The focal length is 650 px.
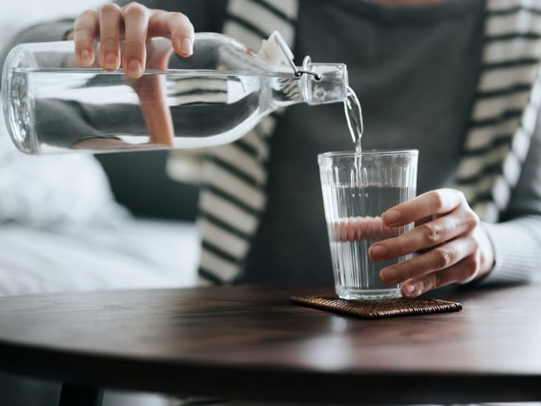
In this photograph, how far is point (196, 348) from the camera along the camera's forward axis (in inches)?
17.1

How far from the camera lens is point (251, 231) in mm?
1209

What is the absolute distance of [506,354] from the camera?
0.43m

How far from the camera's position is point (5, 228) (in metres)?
1.69

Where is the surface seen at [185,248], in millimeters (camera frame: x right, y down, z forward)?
(-244, 131, 1873)

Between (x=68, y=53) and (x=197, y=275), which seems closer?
(x=68, y=53)

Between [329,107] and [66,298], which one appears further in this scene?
[329,107]

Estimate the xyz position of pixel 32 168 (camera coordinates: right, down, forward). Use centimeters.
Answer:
(-64, -9, 175)

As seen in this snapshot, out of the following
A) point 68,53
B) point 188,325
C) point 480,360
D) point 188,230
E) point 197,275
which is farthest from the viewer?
point 188,230

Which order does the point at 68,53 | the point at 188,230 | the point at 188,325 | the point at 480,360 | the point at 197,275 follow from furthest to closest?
the point at 188,230, the point at 197,275, the point at 68,53, the point at 188,325, the point at 480,360

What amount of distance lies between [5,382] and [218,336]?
878mm

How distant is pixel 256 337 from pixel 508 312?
0.89ft

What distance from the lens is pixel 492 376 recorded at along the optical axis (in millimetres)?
371

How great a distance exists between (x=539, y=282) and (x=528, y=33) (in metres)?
0.54

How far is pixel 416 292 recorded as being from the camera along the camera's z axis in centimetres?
63

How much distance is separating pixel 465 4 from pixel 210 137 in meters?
0.72

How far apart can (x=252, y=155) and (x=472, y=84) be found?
455 millimetres

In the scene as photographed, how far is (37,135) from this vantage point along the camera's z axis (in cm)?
74

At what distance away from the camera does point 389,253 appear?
0.60m

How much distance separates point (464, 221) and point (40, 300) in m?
0.46

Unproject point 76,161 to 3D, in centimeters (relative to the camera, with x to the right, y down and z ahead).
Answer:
(-56, -12, 188)

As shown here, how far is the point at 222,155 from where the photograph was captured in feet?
4.10
